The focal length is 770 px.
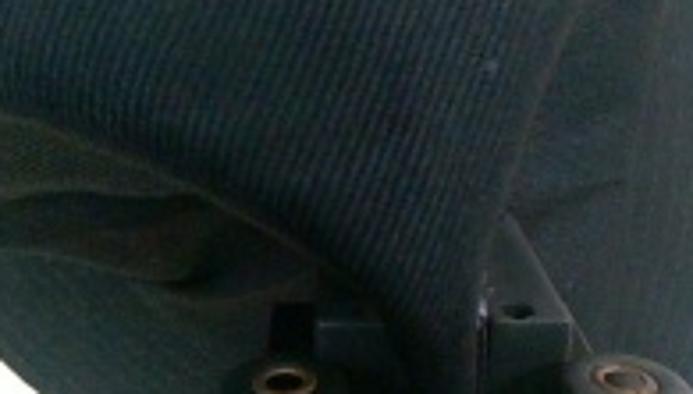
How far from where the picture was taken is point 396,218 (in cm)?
7.7

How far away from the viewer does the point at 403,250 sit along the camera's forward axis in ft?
0.26

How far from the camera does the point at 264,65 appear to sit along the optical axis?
0.250 feet

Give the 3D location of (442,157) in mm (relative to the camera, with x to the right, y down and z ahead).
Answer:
(9, -4, 76)

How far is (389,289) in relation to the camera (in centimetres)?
7.9

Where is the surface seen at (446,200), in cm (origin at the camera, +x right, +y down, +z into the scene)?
(1.0, 0.0, 7.7)

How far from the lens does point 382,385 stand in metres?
0.08

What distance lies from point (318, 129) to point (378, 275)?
16 mm

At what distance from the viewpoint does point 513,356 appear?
8.3 cm

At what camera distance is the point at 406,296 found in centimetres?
7.8

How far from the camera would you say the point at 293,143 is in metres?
0.08

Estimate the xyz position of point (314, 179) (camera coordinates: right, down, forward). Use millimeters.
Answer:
(-3, -2, 77)

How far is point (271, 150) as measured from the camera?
7.7 centimetres
